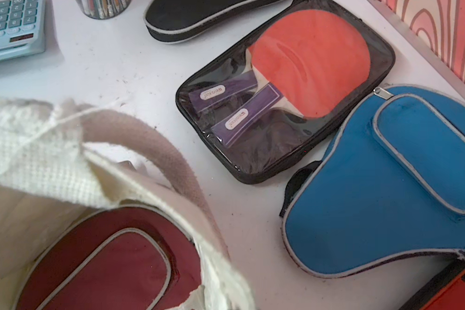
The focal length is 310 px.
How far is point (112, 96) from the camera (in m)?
0.448
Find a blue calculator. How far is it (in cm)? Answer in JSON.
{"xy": [2, 32], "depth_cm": 46.1}
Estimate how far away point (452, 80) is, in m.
0.467
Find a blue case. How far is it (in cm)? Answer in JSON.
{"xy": [409, 188], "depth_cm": 36.3}
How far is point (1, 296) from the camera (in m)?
0.314
